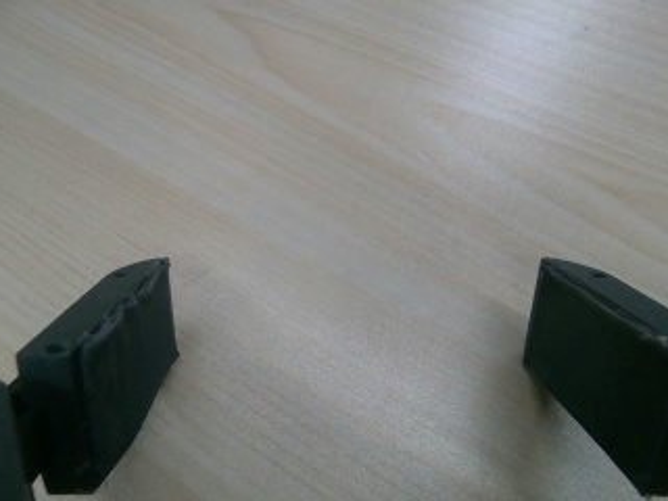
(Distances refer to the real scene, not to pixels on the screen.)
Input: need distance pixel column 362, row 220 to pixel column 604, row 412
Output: 70 mm
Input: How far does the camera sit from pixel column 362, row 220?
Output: 124 mm
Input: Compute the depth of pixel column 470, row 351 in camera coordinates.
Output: 109 mm
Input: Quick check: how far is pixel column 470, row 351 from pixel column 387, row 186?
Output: 50 mm
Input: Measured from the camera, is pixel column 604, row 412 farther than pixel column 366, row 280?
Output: No
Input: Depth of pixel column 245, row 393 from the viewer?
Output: 102 mm
